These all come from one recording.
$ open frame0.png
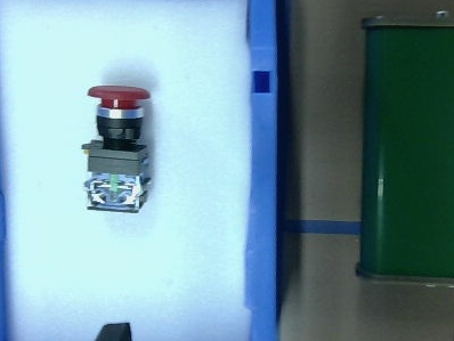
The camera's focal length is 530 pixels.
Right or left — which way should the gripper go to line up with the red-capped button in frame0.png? left
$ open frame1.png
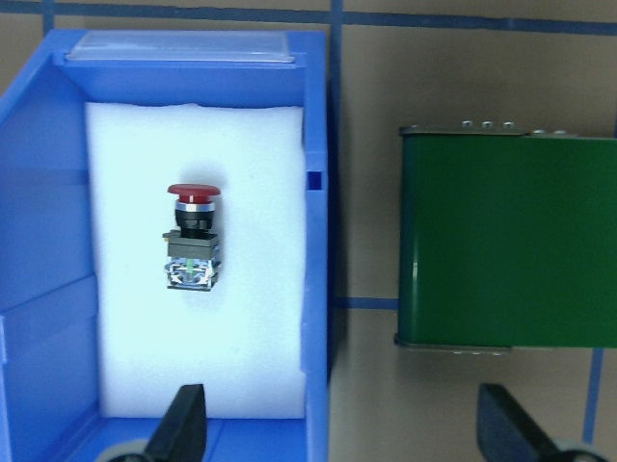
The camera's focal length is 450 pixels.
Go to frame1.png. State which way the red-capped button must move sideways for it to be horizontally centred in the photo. right
